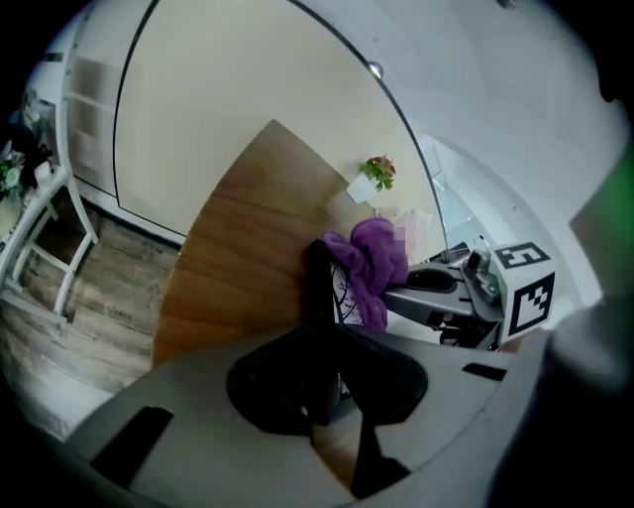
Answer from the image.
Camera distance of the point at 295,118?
303 millimeters

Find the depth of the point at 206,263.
78 millimeters

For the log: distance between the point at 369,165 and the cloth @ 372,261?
329 millimeters

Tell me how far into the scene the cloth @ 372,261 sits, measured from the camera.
144 millimeters

